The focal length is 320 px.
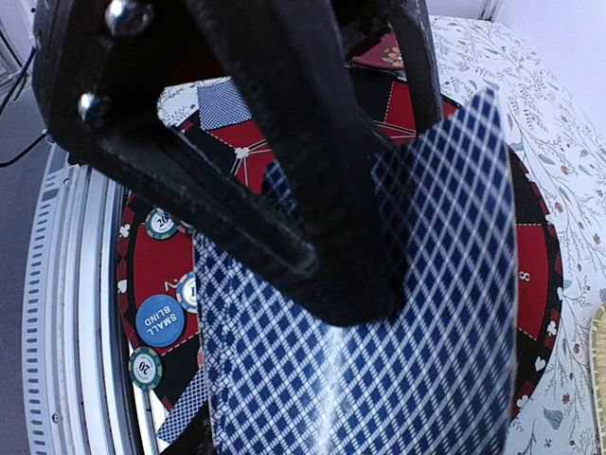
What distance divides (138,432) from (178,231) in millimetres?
202

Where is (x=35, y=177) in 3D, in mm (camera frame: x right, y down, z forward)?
(-371, -66, 333)

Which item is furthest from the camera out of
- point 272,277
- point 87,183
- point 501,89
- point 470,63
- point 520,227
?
point 470,63

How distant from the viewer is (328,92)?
0.04 m

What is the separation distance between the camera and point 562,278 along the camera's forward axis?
0.28 metres

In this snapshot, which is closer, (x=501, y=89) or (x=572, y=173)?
(x=572, y=173)

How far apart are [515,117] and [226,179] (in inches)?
18.85

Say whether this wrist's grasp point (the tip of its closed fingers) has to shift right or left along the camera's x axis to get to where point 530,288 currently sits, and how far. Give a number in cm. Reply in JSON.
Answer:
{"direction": "right", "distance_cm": 23.2}

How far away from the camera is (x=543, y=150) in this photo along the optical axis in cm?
35.7

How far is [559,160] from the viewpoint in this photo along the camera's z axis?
0.35m

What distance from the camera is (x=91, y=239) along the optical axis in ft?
0.97

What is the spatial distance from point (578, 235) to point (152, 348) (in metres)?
0.48

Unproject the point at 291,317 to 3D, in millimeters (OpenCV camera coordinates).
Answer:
(-3, 23, 79)

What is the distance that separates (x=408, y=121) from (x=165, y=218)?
0.30 m

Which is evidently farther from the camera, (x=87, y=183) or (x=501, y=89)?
(x=501, y=89)

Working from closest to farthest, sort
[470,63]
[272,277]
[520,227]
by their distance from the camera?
[272,277] → [520,227] → [470,63]

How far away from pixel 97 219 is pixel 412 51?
0.35 m

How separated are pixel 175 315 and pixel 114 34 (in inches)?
10.26

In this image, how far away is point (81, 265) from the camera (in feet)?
0.93

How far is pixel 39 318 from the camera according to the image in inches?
9.99

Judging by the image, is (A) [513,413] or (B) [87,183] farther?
(B) [87,183]

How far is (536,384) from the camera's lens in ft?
0.75

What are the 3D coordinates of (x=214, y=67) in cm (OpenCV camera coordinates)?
(-2.8, -4.9, 9.0)

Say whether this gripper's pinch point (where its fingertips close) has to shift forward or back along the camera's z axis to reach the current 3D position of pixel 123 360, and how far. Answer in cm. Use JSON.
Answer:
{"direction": "forward", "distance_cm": 15.9}

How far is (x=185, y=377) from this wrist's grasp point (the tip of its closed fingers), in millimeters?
194

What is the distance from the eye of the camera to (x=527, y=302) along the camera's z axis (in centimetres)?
26.5

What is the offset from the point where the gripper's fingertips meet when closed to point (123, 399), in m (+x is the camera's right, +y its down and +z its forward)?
(-0.169, 0.108, 0.143)
